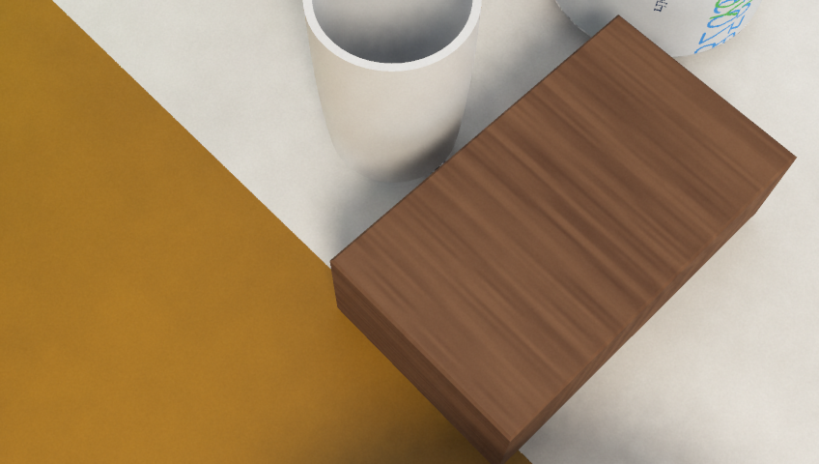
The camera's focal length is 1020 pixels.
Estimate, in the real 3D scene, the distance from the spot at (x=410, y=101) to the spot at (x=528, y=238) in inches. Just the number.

2

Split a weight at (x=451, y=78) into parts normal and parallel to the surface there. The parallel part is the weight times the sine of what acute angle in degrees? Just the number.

89

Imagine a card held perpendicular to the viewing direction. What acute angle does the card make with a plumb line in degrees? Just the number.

66

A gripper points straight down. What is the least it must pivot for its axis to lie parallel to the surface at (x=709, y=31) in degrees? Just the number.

0

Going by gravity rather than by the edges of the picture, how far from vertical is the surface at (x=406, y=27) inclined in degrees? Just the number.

3

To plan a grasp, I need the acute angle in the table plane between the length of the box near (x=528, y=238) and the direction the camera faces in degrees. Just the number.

45

